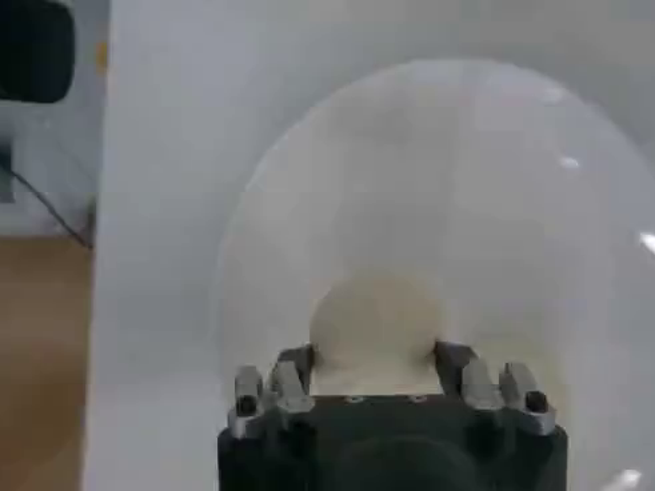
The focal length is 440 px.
**Question:** Estimate the camera's range to point (x=162, y=135).
A. 27.1 centimetres
B. 17.0 centimetres
C. 43.1 centimetres
D. 10.7 centimetres
**Answer:** A

**Question:** What's the range from the camera to the plate seen at (x=486, y=200)?
A. 28.1 centimetres
B. 41.5 centimetres
**Answer:** A

**Question:** Estimate the camera's range to point (x=199, y=219).
A. 27.0 centimetres
B. 56.9 centimetres
**Answer:** A

**Question:** how far away is the plate seen at (x=486, y=200) from point (x=494, y=216)
**Answer:** 1.2 centimetres

